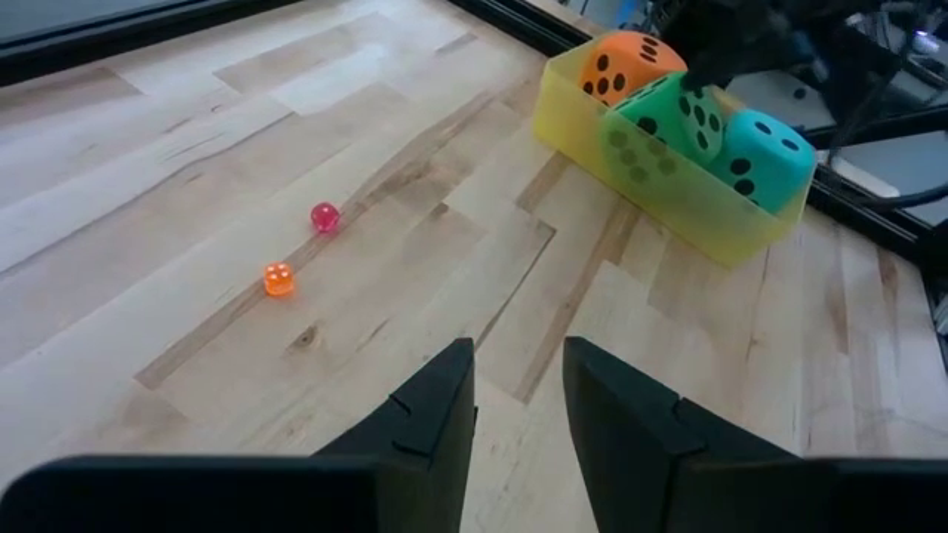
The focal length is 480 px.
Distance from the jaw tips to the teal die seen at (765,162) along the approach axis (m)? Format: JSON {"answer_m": 0.308}
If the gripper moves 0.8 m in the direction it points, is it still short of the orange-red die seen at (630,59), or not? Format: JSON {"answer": false}
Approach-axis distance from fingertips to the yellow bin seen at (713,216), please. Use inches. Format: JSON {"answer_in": 12.0}
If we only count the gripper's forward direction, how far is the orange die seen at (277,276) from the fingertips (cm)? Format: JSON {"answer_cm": 16.6}
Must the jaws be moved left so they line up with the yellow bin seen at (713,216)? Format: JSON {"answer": false}
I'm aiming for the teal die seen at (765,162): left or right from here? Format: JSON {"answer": "right"}
